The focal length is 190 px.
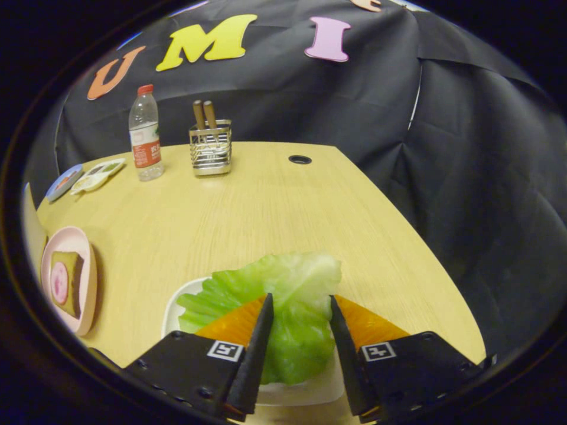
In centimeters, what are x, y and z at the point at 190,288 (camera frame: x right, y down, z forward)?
(-9.0, 7.9, 14.9)

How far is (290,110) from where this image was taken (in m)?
0.610

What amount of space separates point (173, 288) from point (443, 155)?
2.616 ft

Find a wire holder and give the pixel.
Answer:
(210,150)

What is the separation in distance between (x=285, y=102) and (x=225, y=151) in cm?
41.8

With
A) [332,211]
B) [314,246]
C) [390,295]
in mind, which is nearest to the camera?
[390,295]

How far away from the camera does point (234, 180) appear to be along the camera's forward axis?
0.362 metres

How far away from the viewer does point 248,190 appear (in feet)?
1.096

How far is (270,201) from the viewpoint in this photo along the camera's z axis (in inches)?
12.11

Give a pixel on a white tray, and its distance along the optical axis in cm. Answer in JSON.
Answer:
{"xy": [173, 310], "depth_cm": 12.8}

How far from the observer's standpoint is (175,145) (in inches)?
22.60

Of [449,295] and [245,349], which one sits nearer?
[245,349]

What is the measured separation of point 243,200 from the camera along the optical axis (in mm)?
303

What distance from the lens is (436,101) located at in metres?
0.397

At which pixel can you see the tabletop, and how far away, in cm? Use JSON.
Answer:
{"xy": [279, 212], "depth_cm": 28.4}

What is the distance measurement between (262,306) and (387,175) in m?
0.848

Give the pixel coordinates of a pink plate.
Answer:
(80, 272)

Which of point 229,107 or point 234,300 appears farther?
point 229,107

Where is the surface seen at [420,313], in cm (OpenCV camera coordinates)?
(14.5, 12.9, 13.8)

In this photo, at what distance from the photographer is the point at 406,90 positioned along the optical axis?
48.5 cm

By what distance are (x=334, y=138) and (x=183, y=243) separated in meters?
0.703
